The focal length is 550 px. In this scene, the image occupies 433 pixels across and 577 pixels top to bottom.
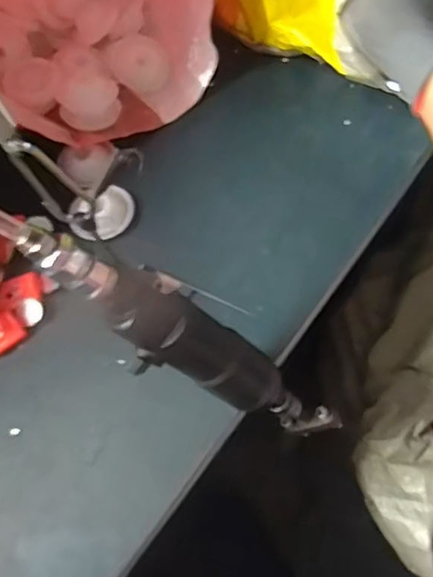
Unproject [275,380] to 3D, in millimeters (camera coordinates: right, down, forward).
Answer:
(40, 60, 362)

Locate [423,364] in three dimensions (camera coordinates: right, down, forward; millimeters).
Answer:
(215, 78, 550)

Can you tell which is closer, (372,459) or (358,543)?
(372,459)

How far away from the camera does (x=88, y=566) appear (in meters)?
0.370

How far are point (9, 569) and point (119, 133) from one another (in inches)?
12.83

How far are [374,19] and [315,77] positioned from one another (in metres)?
0.125

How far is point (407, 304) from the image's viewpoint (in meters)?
0.570

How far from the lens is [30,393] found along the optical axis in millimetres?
417

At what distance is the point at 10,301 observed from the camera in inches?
17.24

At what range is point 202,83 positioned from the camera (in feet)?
1.583

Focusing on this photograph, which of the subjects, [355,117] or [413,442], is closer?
[355,117]

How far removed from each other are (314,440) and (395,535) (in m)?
0.367

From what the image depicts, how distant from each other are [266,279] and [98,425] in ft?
0.524

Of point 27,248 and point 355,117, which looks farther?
point 355,117

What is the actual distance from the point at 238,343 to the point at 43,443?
0.168 metres

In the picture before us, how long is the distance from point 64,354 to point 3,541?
12.5cm

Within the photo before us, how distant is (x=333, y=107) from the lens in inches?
18.31

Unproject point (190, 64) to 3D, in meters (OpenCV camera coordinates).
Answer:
(-0.022, -0.201, 0.483)

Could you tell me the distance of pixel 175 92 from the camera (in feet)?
1.612

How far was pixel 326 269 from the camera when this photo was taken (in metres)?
0.415

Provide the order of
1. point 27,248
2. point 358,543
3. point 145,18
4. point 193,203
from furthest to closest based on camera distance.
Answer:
point 358,543
point 145,18
point 193,203
point 27,248

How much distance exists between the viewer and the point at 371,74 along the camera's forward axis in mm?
413

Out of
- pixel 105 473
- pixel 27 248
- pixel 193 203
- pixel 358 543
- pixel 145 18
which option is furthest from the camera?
pixel 358 543
